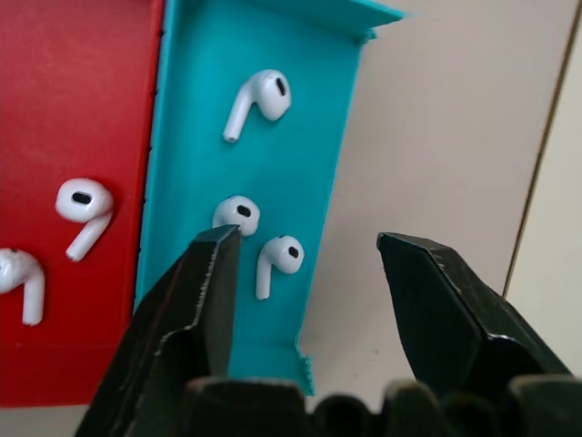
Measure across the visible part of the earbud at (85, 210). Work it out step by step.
Physical size ~ 2.4 cm
Opposite edges: (78, 178), (93, 245)
Size in pixels = sqrt((93 - 78)**2 + (245 - 178)**2) = 69 px
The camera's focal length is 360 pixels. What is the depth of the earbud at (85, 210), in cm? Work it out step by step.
Distance from the camera = focal length * physical size / size in pixels = 360 * 2.4 / 69 = 12.5 cm
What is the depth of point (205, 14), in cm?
12.1
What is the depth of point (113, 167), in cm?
12.7
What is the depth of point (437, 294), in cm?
7.2
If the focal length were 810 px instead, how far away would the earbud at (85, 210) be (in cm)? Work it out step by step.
Distance from the camera = focal length * physical size / size in pixels = 810 * 2.4 / 69 = 28.2 cm
